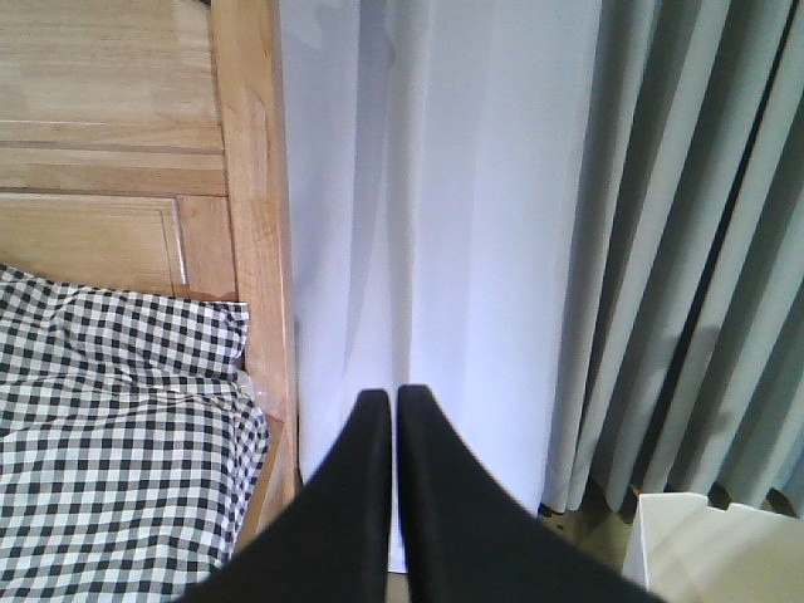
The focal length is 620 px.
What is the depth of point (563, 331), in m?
1.020
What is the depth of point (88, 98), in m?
0.714
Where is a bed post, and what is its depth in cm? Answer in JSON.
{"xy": [246, 55], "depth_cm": 68.5}
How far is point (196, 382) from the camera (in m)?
0.781
